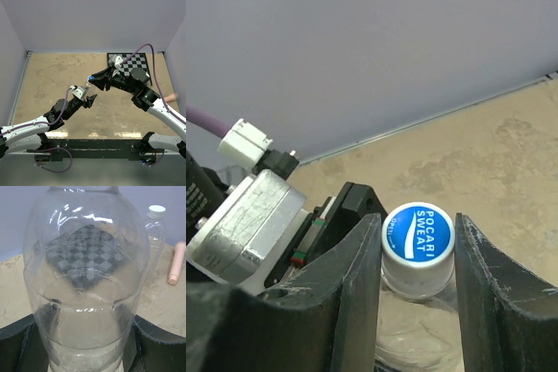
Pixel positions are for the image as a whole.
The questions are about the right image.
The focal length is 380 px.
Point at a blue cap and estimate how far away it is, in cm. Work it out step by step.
Position in the image: (417, 233)
Endpoints: (418, 202), (418, 300)
Apparent size = 300 − 202 = 98 px
True size ≈ 3.6 cm
Distance from the camera = focal length × true size ÷ apparent size = 380 × 3.6 ÷ 98 = 14.0 cm
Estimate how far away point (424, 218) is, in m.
0.137
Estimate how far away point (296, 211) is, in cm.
16.6
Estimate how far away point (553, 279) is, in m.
0.521
